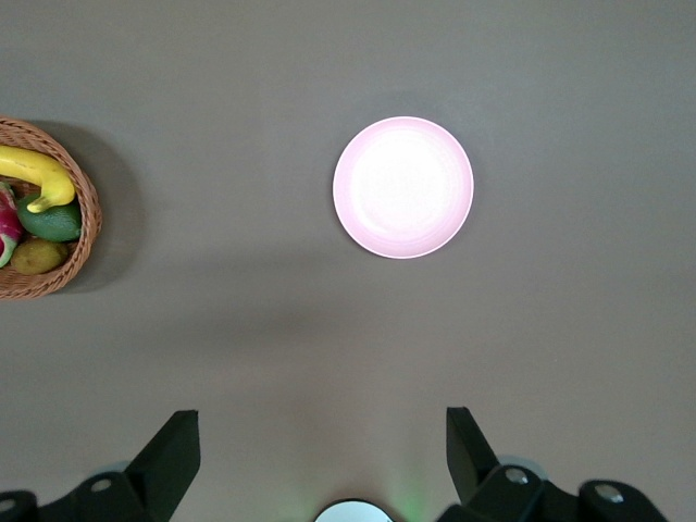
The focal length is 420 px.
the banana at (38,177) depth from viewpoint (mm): 530
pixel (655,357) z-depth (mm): 663
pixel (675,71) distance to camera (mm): 582
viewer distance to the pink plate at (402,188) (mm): 607
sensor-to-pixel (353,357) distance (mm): 664
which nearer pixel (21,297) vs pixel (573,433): pixel (21,297)
